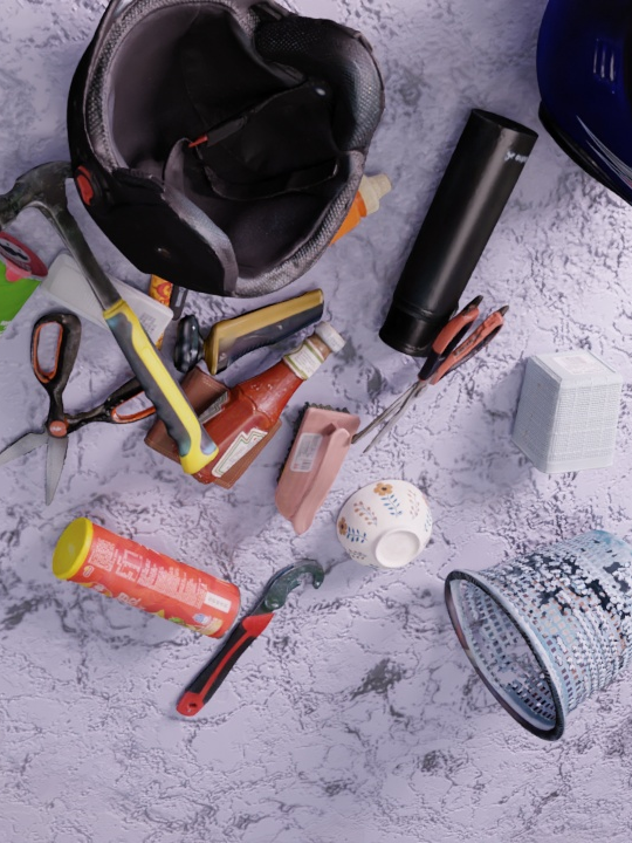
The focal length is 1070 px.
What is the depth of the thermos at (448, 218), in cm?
107.4
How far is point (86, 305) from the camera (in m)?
1.025
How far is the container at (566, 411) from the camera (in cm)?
119.3
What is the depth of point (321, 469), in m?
1.142
